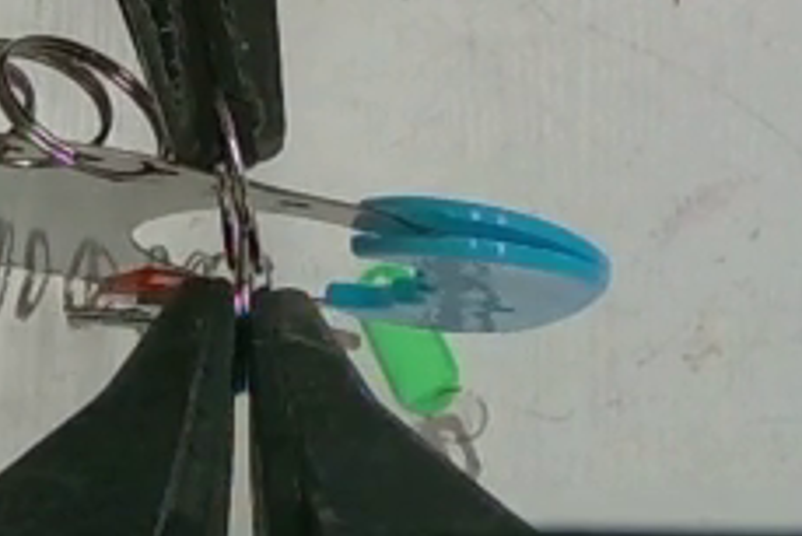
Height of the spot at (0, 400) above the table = 0.0 cm
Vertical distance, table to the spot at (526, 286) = 24.0 cm
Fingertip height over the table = 26.4 cm
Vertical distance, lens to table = 40.9 cm
